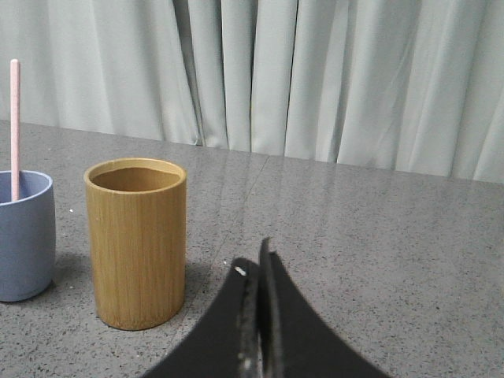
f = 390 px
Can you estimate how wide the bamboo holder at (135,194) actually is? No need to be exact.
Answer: 8 centimeters.
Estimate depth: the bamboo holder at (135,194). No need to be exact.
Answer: 29 centimeters.
